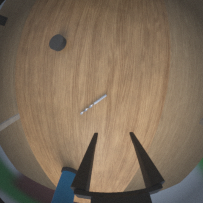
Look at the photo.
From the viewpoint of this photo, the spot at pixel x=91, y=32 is 174 millimetres away.
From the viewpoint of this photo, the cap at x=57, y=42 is 165 millimetres away.
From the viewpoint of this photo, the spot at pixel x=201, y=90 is 899 millimetres away.
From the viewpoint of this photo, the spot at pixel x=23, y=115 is 250 millimetres away.
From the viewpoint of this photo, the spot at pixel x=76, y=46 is 186 millimetres away.
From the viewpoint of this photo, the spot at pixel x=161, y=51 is 174 millimetres away.
